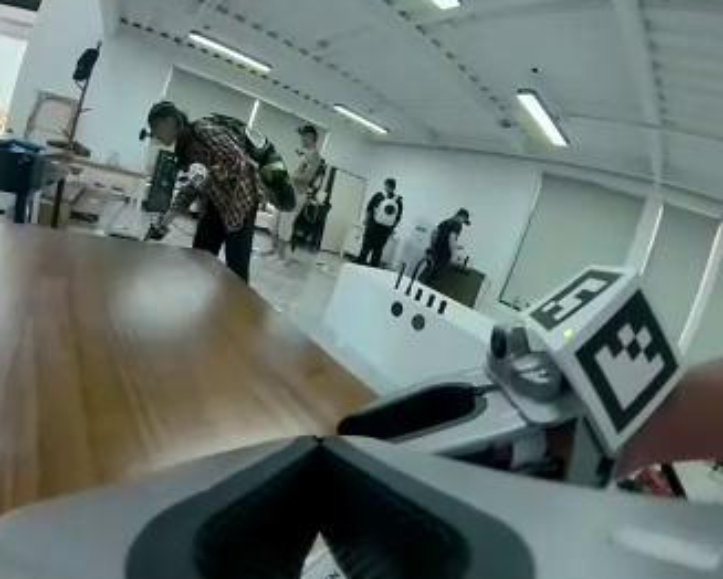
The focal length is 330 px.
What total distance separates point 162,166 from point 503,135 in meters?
4.77

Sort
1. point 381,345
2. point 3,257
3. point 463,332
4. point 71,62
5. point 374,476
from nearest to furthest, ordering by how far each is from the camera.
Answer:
point 374,476
point 3,257
point 463,332
point 381,345
point 71,62

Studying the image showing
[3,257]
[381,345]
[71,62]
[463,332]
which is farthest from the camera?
[71,62]

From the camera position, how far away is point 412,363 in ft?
7.30

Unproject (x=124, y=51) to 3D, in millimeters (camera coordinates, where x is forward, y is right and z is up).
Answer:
(3332, -3264, 3399)

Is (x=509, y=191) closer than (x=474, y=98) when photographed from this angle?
No

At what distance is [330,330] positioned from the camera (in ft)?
9.05

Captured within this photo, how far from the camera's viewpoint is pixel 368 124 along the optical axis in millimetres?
4473

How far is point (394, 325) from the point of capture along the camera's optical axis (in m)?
2.34

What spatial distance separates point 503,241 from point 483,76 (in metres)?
2.32

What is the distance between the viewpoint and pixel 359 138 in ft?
15.15

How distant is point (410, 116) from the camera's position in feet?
15.15

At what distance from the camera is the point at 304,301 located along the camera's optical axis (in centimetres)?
314.4

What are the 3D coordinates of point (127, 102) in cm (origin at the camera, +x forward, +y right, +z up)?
(362.8, -329.3, 268.9)

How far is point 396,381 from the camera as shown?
229.6cm

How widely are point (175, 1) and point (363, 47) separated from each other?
222.1 centimetres

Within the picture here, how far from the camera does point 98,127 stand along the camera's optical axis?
3.54 meters

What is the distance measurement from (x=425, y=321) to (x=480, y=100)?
9.088 feet

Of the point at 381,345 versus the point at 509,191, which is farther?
the point at 509,191

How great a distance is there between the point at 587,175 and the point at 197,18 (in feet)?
17.21

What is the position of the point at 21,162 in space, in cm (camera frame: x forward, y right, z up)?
(72.6, -112.8, 41.8)

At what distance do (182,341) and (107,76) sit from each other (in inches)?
211.91
